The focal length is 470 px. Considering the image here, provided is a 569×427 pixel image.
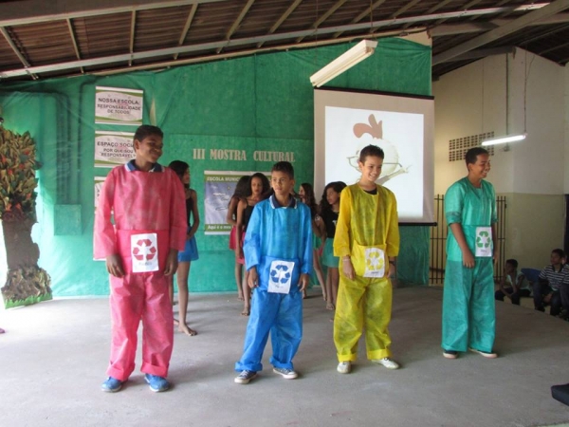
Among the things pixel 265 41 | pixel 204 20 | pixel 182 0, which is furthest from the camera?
pixel 265 41

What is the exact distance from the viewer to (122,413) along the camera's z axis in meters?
2.35

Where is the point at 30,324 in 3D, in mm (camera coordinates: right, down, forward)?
(-2315, 1008, 4309)

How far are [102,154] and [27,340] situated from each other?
2.54 metres

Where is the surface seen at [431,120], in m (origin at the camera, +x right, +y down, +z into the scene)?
(2.10, -1.34, 6.75)

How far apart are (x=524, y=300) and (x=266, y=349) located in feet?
19.6

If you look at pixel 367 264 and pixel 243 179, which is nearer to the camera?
pixel 367 264

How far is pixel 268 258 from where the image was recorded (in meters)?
2.83

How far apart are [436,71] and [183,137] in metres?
7.82

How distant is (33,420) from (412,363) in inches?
88.6

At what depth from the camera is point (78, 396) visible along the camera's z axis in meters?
2.57

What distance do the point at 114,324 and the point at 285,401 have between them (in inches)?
41.5

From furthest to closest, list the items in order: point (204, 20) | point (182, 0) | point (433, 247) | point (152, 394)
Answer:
1. point (433, 247)
2. point (204, 20)
3. point (182, 0)
4. point (152, 394)

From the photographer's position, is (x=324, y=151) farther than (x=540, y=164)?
No

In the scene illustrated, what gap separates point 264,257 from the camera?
9.38 ft

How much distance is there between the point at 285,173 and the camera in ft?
9.40

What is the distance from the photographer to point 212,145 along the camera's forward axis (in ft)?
19.6

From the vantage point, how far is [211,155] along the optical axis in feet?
19.6

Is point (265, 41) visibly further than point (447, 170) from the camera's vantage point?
No

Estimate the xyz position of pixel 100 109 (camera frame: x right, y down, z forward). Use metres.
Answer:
(-2.19, -1.23, 5.61)

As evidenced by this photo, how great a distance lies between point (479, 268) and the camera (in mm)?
3328

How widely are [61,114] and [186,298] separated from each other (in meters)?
3.06

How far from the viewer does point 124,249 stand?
263 cm
